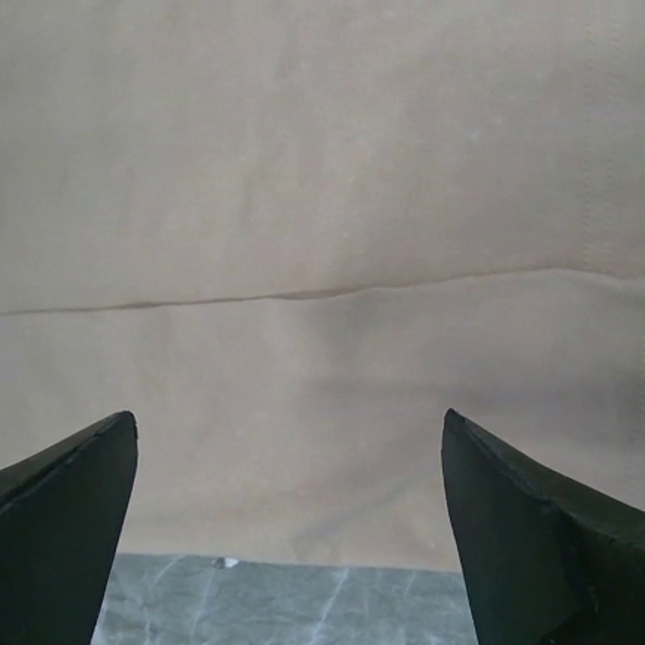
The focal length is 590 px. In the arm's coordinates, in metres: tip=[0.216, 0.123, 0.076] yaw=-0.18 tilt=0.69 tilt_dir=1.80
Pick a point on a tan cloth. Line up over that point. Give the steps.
Tan cloth: pixel (289, 416)
Where the gripper would land: (352, 361)
Offset right in the picture ≈ -0.023 m
Offset up in the picture ≈ -0.024 m
Picture right, in the arm's axes = (cos(yaw), sin(yaw)) = (cos(-0.18), sin(-0.18)) = (0.984, -0.179)
Picture up, in the arm's axes = (-sin(yaw), cos(yaw)) = (0.179, 0.984)
Move = offset right · picture right + offset up · picture up = -0.023 · (0.984, -0.179) + (-0.024) · (0.179, 0.984) = (-0.027, -0.019) m
Target = tip + move = (0.216, 0.123) + (-0.027, -0.019) = (0.189, 0.104) m
Distance to move = √((-0.027)² + (-0.019)²) = 0.033 m
Lined up before the move (within 0.02 m)? 0.033 ≥ 0.02, so no
